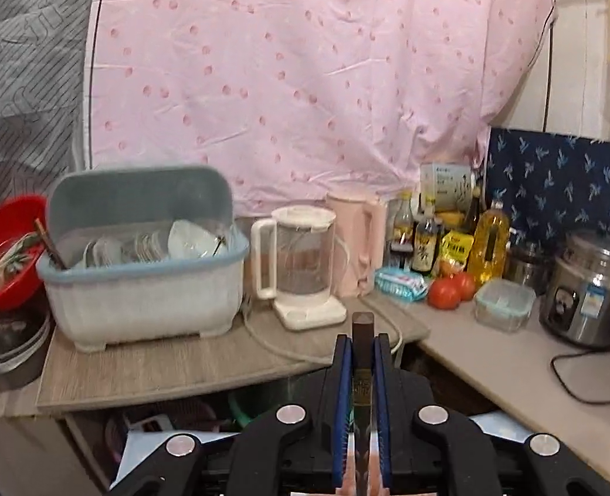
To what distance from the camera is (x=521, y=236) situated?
1133 mm

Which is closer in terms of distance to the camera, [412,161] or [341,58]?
[341,58]

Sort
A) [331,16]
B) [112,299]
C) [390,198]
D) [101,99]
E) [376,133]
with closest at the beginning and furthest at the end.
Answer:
[112,299]
[101,99]
[331,16]
[376,133]
[390,198]

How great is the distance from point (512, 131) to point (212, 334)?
44.97 inches

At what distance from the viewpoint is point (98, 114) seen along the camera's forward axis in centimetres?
67.1

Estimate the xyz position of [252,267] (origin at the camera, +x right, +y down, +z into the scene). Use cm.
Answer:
(-11.0, 4.0, 75.1)

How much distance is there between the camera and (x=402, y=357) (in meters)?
0.820

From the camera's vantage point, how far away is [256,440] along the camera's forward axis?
0.224ft

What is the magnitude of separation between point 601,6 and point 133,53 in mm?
1408

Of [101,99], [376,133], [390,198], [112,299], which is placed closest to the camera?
[112,299]

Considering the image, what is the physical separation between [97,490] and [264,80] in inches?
41.01

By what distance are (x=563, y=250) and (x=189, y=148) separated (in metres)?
0.934

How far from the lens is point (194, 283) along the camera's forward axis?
60.9 centimetres

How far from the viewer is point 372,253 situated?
2.716ft

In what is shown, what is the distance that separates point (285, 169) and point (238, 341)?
17.75 inches

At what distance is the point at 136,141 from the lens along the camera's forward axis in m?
0.734

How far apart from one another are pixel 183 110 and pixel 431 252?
31.85 inches

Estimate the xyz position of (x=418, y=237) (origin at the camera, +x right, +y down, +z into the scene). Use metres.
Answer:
(0.350, -0.033, 1.080)

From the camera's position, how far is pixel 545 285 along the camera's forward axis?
36.30 inches

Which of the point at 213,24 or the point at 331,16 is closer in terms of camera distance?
the point at 213,24

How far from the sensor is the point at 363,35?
34.30 inches

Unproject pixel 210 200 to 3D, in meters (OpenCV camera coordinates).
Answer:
(-0.205, -0.101, 0.754)

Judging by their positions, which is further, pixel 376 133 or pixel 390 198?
pixel 390 198
